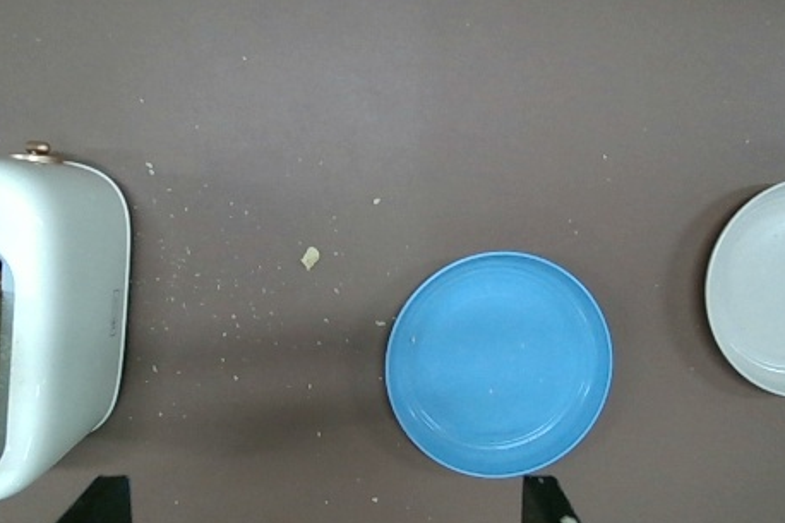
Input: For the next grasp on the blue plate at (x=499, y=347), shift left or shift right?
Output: right
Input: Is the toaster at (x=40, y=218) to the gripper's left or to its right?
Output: left
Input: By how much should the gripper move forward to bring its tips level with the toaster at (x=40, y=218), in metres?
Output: 0.252 metres
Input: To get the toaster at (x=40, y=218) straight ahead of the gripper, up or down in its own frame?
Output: up
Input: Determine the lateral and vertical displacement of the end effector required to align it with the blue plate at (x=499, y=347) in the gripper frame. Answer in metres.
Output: right by 0.124 metres, then down by 0.071 metres
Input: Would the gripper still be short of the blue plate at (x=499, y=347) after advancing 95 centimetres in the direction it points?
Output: no
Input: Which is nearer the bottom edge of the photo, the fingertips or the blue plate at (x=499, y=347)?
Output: the fingertips
